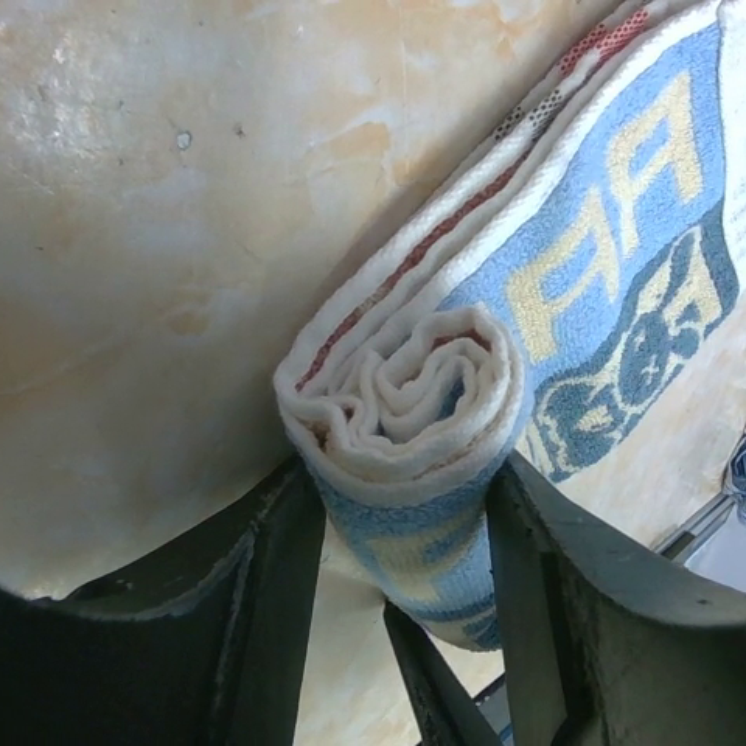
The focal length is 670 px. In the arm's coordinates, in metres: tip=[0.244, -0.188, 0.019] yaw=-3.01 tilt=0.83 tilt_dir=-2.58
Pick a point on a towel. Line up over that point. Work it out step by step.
Towel: at (505, 338)
Where the gripper would land: (399, 459)
Offset right in the picture: about 0.012 m
Offset up in the picture: about 0.033 m
Picture right, in the arm's axes = (cos(yaw), sin(yaw)) = (cos(-3.01), sin(-3.01)) = (-0.991, -0.131)
Picture up, in the arm's axes = (-sin(yaw), cos(yaw)) = (0.131, -0.991)
Move = offset right * picture right + offset up * picture up = 0.012 * (-0.991, -0.131) + 0.033 * (0.131, -0.991) = (-0.008, -0.034) m
Goal = tip + move = (0.244, -0.188) + (-0.008, -0.034) = (0.236, -0.222) m
Length of the move = sqrt((-0.008)^2 + (-0.034)^2) = 0.035 m
Lined up before the move (within 0.02 m)? 0.035 >= 0.02, so no
